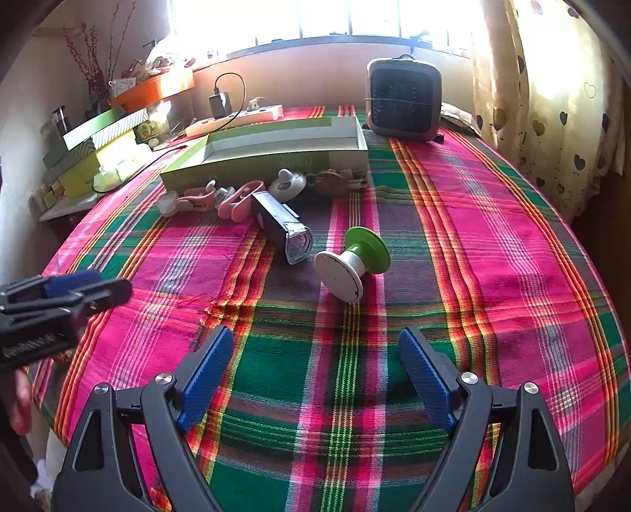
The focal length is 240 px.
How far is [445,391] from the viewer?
62mm

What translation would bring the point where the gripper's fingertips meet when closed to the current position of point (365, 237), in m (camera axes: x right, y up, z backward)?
(0.028, 0.052, -0.005)

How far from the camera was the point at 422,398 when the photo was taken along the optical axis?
76mm

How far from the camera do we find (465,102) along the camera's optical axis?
1.588 ft

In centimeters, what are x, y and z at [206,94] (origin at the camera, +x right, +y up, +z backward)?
(-34.8, 55.4, -59.1)

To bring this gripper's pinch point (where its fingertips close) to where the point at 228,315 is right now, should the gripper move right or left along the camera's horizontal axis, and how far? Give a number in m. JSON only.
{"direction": "left", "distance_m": 0.053}

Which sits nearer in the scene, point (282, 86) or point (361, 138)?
point (361, 138)

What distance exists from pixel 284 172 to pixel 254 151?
0.517 ft

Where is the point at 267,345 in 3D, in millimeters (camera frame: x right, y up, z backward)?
(-25, -44, -124)

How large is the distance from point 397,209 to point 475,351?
13.4 cm

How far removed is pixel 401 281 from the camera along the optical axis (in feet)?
0.478

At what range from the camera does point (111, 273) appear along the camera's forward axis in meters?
0.179

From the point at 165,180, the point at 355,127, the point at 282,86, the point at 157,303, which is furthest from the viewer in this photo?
the point at 282,86

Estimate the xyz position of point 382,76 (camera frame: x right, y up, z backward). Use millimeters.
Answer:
(99, 272, -264)

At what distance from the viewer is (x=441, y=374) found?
0.070 meters

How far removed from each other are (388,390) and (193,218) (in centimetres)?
22.5

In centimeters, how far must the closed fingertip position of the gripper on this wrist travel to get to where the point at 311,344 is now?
0.9

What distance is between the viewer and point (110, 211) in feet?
0.932

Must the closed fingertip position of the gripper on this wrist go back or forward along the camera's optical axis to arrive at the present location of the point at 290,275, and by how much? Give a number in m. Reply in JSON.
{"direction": "forward", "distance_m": 0.028}

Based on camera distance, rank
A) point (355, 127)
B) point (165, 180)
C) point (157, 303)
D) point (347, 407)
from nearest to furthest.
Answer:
1. point (347, 407)
2. point (157, 303)
3. point (165, 180)
4. point (355, 127)

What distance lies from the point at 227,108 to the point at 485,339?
0.662 metres

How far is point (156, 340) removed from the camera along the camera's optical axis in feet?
0.422

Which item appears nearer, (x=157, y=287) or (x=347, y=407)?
(x=347, y=407)

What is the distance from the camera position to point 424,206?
0.199m

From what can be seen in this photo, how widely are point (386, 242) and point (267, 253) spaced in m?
0.087

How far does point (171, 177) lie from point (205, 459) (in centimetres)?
27.9

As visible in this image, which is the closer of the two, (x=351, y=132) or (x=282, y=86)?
(x=351, y=132)
